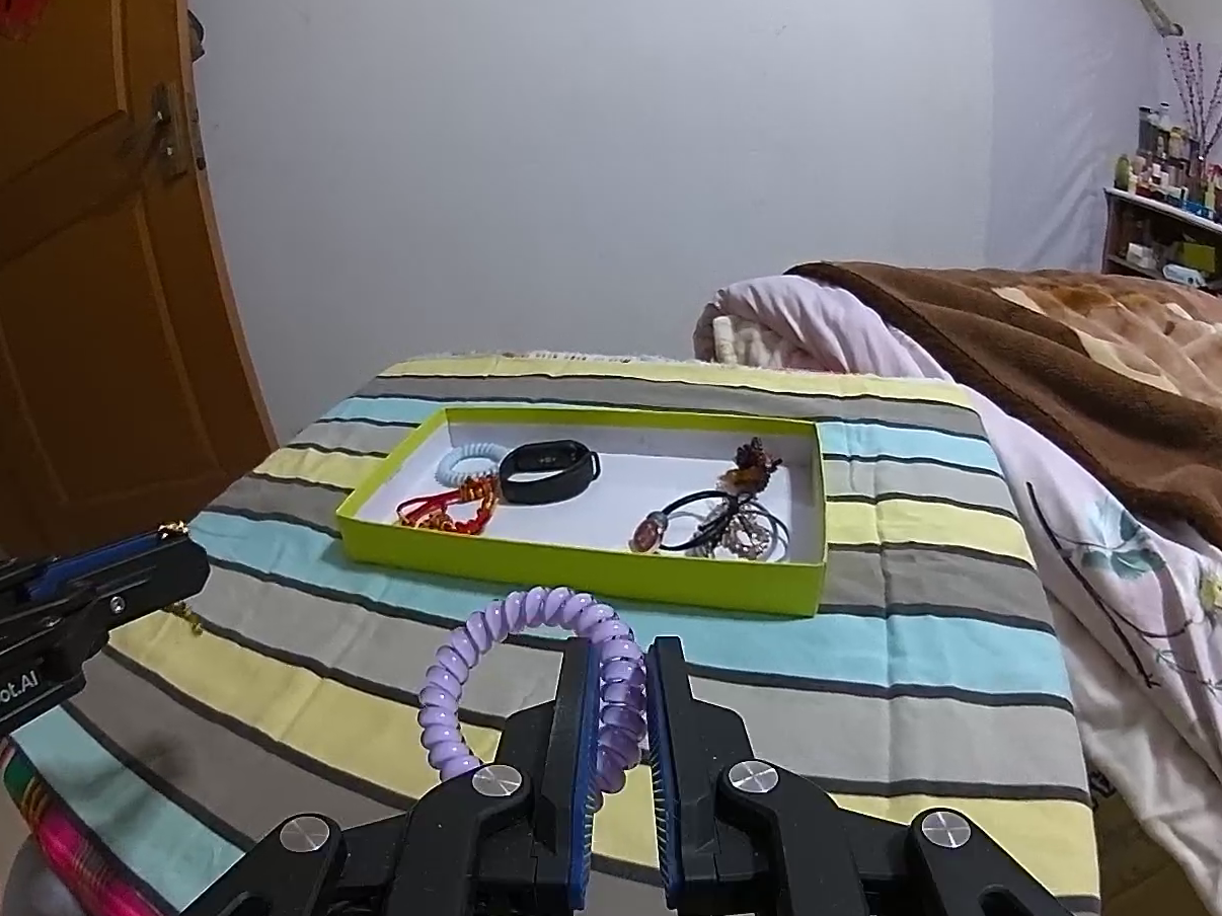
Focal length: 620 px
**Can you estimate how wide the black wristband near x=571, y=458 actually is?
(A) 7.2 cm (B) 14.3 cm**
A

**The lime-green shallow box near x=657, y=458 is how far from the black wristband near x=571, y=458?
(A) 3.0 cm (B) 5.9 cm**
B

